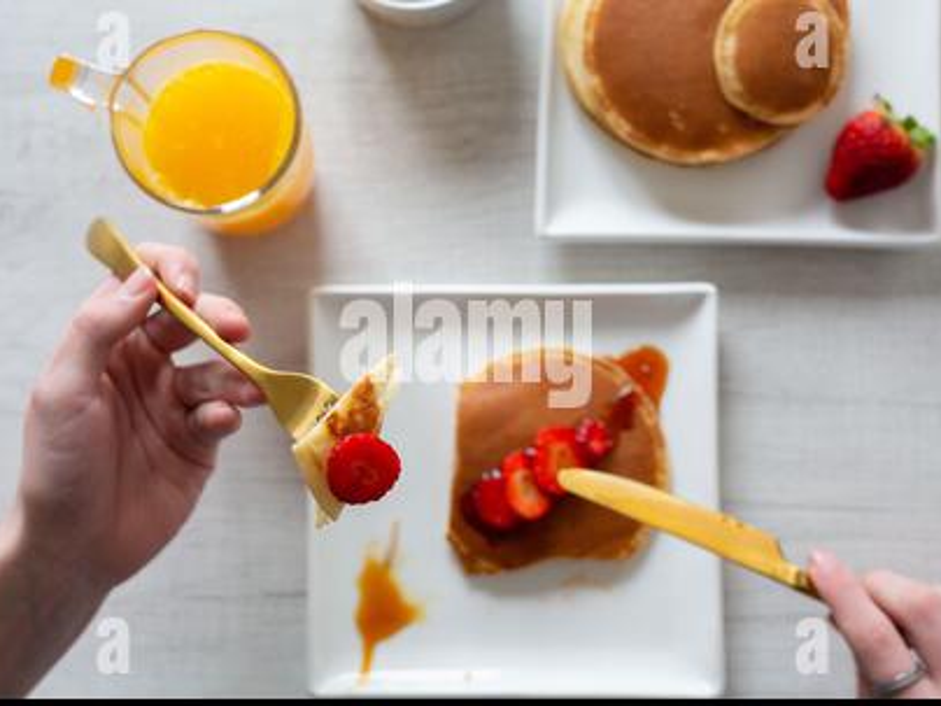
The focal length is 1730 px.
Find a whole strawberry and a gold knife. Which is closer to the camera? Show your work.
Whole strawberry: at (876, 152), depth ≈ 87.8 cm
Gold knife: at (690, 525), depth ≈ 79.6 cm
Comparison: 79.6 < 87.8
Answer: gold knife
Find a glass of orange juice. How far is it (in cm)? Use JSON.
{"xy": [206, 126], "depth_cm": 87.0}
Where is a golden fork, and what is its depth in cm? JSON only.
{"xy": [276, 385], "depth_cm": 78.8}
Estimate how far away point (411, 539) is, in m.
0.904
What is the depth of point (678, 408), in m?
0.905
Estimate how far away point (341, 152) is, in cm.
92.0
